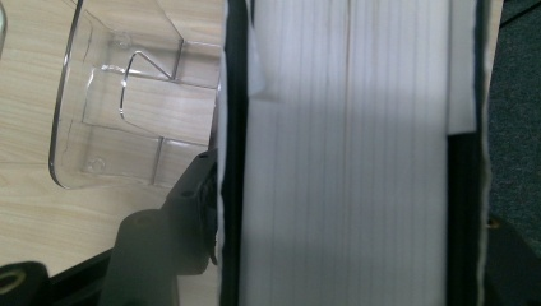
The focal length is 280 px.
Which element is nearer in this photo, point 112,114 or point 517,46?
point 112,114

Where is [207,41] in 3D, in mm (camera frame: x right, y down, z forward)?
(-61, -108, 267)

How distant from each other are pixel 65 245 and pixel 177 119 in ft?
0.527

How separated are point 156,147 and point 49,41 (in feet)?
0.505

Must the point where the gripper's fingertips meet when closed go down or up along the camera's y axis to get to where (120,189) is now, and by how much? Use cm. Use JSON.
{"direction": "down", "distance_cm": 2.8}

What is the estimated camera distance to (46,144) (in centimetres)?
26.8

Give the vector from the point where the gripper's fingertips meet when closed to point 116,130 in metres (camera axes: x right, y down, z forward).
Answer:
(-0.156, -0.028, 0.153)

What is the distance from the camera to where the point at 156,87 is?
0.267 metres

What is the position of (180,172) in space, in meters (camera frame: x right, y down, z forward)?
(-0.084, 0.019, 0.260)

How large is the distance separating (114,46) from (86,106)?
0.065 metres

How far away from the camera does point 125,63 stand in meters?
0.269

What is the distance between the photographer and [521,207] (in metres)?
0.901

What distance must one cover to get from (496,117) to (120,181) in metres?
1.131

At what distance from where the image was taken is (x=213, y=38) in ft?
0.877

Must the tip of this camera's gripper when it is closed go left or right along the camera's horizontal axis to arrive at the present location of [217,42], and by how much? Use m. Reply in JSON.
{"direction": "left", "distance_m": 0.060}

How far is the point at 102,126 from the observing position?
266 millimetres

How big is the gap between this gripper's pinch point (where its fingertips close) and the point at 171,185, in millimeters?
180

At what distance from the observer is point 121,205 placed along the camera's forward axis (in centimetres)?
26.1

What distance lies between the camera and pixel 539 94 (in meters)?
0.924

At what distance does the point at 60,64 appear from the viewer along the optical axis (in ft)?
0.891

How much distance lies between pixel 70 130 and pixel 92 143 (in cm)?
2.6

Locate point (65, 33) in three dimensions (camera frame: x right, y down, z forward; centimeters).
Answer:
(-20.3, -11.8, 27.3)

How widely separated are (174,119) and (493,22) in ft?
1.039

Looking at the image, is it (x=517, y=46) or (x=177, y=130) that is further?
(x=517, y=46)

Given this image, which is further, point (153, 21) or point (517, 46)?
point (517, 46)
